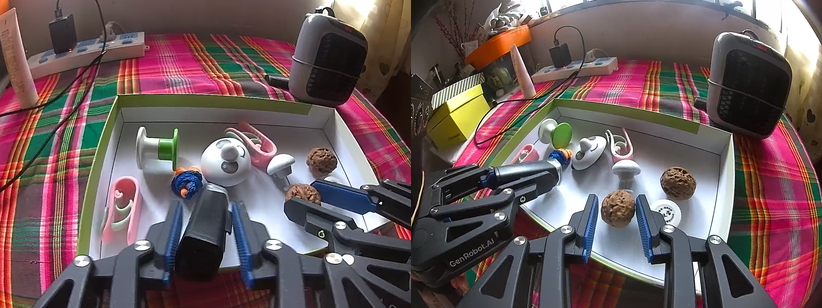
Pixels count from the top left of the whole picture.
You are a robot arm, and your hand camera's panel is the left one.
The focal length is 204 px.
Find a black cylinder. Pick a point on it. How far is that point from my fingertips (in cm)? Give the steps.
Where the fingertips would meet: pixel (206, 207), depth ≈ 13.1 cm
Black cylinder: pixel (203, 234), depth ≈ 8.8 cm
Ahead = object depth - fingertip depth = 8.8 - 13.1 = -4.3 cm
Right of the fingertips ≈ -0.1 cm
Down from the fingertips ≈ 0.2 cm
Total distance = sqrt(ahead^2 + right^2 + down^2) = sqrt((-4.3)^2 + (-0.1)^2 + 0.2^2) = 4.3 cm
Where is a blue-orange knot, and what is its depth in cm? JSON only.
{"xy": [187, 184], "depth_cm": 14.6}
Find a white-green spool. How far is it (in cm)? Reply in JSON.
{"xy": [157, 151], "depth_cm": 15.1}
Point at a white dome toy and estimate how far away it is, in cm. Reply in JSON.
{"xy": [227, 161], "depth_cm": 15.6}
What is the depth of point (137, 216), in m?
0.128
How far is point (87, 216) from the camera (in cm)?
10.4
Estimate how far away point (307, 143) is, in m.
0.210
